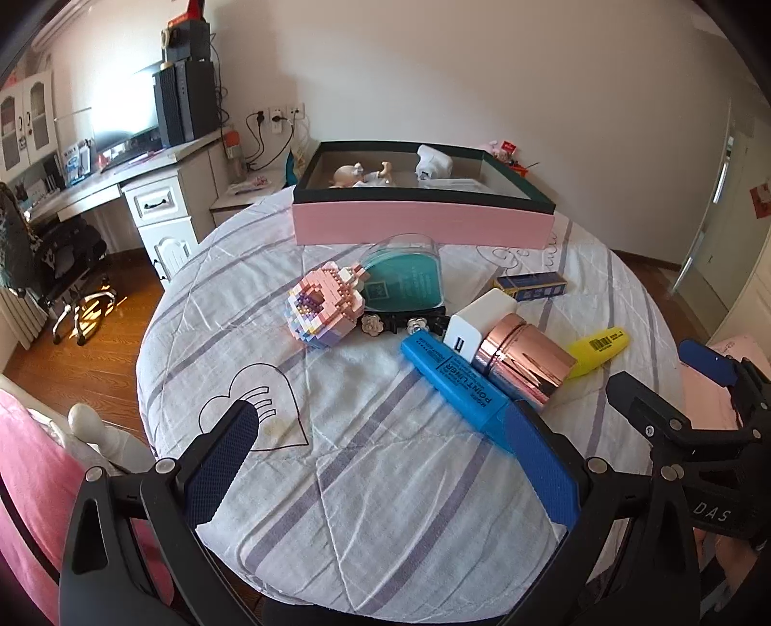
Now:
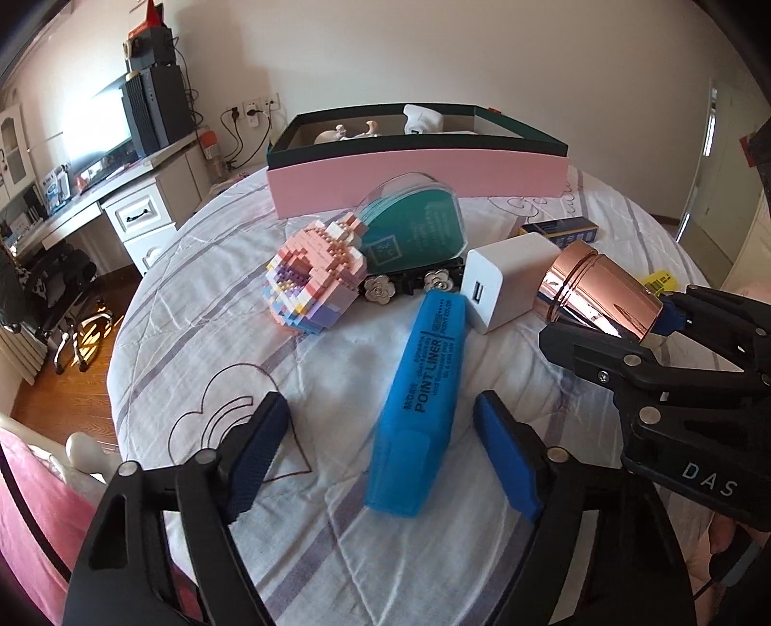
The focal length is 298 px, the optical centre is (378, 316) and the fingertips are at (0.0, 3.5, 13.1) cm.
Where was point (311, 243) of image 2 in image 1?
[325, 282]
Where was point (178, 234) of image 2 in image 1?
[205, 240]
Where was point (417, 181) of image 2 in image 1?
[412, 242]
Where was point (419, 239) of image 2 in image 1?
[404, 289]
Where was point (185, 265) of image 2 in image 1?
[215, 274]
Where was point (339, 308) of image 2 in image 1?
[341, 333]
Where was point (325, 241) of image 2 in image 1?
[337, 282]
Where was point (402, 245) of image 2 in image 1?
[390, 290]
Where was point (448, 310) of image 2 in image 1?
[419, 347]
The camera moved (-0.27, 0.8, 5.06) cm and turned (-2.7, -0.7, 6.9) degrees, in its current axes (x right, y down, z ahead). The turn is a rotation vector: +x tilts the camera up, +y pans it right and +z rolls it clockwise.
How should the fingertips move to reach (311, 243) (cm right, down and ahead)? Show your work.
Same point in image 1: (325, 282)
Lens distortion: too large to triangulate
Estimated depth: about 13.9 cm
Right of the camera: about -3.3 cm
Down from the camera: about -3.6 cm
Offset = (right, down, depth) - fingertips = (-3.3, -3.6, 13.9) - (0.0, 3.5, 13.1) = (-3.3, -7.1, 0.8) cm
Is that point where the fingertips would close? no
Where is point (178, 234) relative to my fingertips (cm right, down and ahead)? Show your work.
Same point in image 1: (205, 240)
Lens distortion: too large to triangulate
Estimated depth: about 24.1 cm
Right of the camera: about -20.2 cm
Down from the camera: about -8.3 cm
Offset = (right, down, depth) - fingertips = (-20.2, -8.3, 24.1) - (0.0, 3.5, 13.1) = (-20.2, -11.8, 11.0) cm
Is that point where the fingertips would close? no
